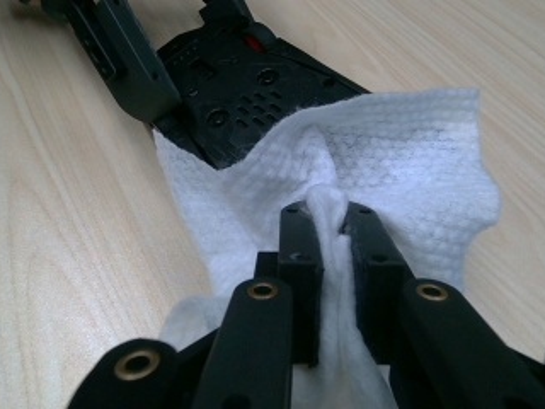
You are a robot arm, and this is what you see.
(1) If you measured straight from pixel [174, 178] to the white wet wipe at [387, 161] with a ruler, what would you get?
Solution: 2.9 inches
(2) Assess if pixel [286, 280] is at a larger distance from the camera than the white wet wipe at [387, 161].
Solution: No
(3) Tell me if pixel [157, 106] is beyond 10 inches from the camera.
Solution: No
(4) From the camera's point of view, is pixel [535, 33] or pixel [108, 57] farther away?
Solution: Pixel [535, 33]
(5) Measured from the camera, is pixel [174, 178] farther than pixel [351, 77]?
Solution: No
(6) Checking: how far is pixel [343, 217] from my camera right now?
Solution: 4.0 inches
(7) How far is pixel [157, 106] away from pixel [286, 280]?
Solution: 3.6 inches
